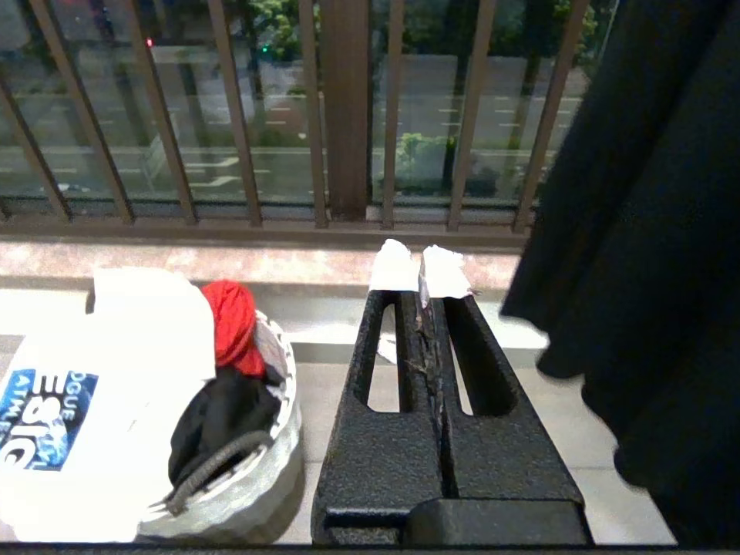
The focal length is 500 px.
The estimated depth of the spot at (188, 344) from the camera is 729 mm.
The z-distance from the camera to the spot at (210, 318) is 754 mm.
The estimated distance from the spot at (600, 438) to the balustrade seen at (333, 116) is 824 mm.
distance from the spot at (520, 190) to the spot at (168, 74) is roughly 636 mm
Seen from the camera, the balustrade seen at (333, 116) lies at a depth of 838 mm.
